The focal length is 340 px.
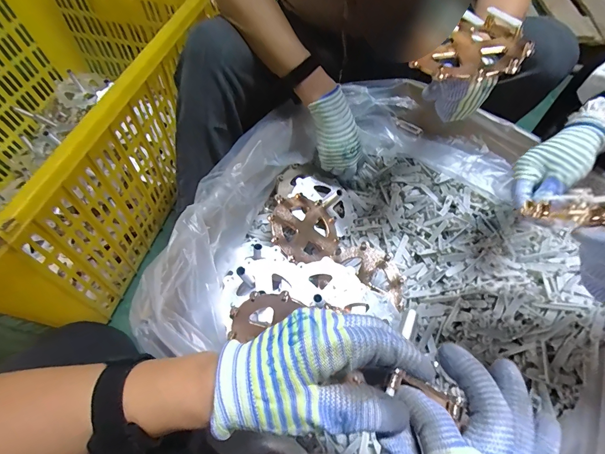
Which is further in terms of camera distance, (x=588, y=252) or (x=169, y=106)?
(x=169, y=106)

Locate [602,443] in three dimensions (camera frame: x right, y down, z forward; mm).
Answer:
(307, 222, 348)

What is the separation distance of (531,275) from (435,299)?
14.4 cm

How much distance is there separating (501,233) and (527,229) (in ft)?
0.133

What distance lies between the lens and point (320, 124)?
0.580 metres

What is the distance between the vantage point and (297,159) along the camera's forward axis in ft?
2.080

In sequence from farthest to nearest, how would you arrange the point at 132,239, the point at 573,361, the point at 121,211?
the point at 132,239
the point at 121,211
the point at 573,361

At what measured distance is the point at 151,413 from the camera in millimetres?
214

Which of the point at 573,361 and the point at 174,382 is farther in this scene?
the point at 573,361

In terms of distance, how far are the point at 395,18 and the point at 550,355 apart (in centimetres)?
69.5

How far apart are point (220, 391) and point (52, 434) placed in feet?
0.416

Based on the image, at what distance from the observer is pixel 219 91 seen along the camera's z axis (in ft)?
1.803

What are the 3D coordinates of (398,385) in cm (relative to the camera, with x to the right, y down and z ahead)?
(5.9, 9.8, 21.0)

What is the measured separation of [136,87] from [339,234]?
45.4cm

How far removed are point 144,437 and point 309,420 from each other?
114 millimetres

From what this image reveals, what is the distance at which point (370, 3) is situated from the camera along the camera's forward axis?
2.278 feet

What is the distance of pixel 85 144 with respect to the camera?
0.541 metres

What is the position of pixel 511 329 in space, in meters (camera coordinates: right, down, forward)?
(0.292, 0.144, 0.475)

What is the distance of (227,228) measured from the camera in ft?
1.804

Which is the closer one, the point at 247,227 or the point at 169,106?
the point at 247,227

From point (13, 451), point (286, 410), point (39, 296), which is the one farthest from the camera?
point (39, 296)

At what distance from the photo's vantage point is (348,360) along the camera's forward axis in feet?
0.633

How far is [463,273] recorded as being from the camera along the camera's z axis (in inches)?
21.38
